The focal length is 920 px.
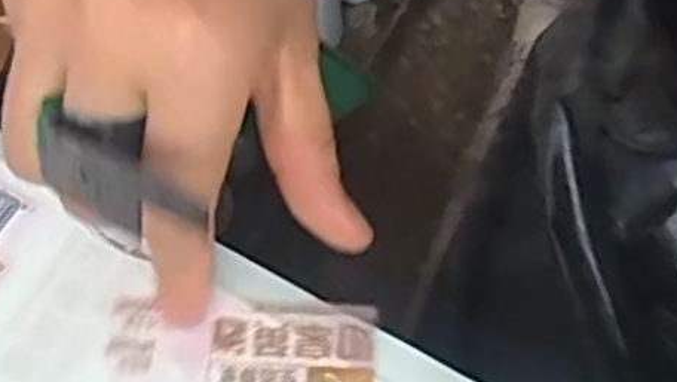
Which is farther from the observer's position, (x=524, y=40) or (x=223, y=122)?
(x=524, y=40)

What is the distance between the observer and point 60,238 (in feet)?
0.876

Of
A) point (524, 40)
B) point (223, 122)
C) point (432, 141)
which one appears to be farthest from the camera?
point (432, 141)

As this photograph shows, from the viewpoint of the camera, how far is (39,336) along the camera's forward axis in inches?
10.11

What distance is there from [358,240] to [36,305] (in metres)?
0.094

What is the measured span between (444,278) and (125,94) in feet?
0.686

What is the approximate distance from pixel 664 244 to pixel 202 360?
0.511 feet

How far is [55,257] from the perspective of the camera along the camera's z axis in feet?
0.868

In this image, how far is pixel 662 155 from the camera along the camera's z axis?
31.6cm

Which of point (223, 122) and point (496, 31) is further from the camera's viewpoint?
point (496, 31)

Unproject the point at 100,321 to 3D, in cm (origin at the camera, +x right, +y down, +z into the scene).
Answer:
(-6.7, 3.7, 25.7)

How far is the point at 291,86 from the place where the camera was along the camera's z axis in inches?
9.46

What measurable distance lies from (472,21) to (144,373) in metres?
0.850

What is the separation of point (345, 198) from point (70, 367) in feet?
0.292

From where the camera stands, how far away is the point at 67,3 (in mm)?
213

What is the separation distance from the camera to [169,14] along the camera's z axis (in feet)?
0.672

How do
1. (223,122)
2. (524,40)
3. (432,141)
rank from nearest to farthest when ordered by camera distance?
1. (223,122)
2. (524,40)
3. (432,141)

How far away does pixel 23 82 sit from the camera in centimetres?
22.2

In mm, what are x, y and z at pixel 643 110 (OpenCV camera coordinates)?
(112, -29, 339)

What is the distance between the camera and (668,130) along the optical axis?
322 millimetres

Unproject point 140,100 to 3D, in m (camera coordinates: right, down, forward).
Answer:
(-0.046, -0.021, 0.215)

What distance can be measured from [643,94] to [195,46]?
0.198 metres
